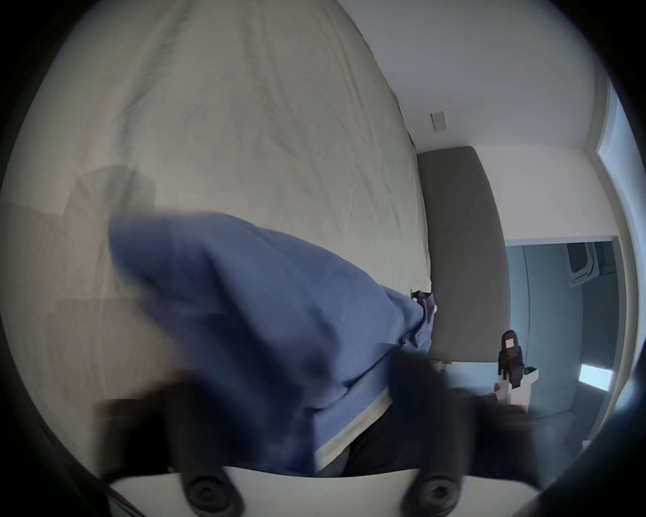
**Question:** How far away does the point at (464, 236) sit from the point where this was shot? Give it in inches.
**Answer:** Estimated at 36.6 inches.

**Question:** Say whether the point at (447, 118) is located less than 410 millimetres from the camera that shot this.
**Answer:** No

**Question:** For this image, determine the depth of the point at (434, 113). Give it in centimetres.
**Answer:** About 92.4 centimetres from the camera.

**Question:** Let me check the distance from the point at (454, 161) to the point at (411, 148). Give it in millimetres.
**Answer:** 409 millimetres or so.

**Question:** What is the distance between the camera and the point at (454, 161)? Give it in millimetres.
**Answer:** The camera is 1080 millimetres from the point at (454, 161).

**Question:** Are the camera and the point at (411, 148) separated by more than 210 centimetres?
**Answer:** No

